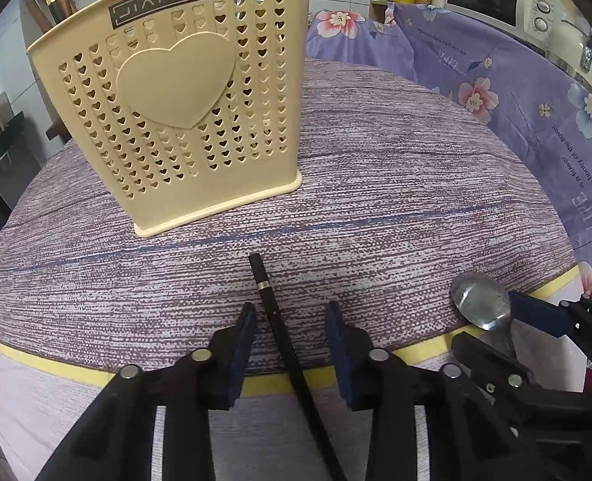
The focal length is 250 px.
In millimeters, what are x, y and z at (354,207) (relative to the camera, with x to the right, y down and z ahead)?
(42, -23, 172)

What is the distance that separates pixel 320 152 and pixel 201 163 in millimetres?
112

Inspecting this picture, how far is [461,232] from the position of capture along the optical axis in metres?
0.16

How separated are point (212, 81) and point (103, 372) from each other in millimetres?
175

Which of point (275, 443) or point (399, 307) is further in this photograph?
point (399, 307)

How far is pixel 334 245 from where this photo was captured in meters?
0.15

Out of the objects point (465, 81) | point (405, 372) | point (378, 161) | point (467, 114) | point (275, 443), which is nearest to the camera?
point (405, 372)

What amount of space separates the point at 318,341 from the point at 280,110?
0.13 meters

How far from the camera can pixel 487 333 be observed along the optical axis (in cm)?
11.5

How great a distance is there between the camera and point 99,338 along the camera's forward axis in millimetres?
113

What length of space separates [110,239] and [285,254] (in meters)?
0.14

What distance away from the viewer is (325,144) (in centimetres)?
21.7

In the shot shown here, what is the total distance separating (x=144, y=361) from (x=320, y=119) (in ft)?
0.88

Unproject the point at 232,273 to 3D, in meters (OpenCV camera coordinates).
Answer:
(-0.038, 0.019, 0.143)

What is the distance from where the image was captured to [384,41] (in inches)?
20.56

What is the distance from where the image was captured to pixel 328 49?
52.1 centimetres

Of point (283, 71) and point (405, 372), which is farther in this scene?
point (283, 71)

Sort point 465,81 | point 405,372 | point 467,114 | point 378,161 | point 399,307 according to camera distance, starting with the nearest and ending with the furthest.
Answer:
point 405,372 < point 399,307 < point 378,161 < point 467,114 < point 465,81

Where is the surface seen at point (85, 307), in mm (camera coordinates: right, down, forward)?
(-149, 47, 124)

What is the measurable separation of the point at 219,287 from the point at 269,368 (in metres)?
0.05

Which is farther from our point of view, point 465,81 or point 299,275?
point 465,81

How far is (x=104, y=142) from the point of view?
0.09 metres

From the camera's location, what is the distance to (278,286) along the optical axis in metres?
0.14
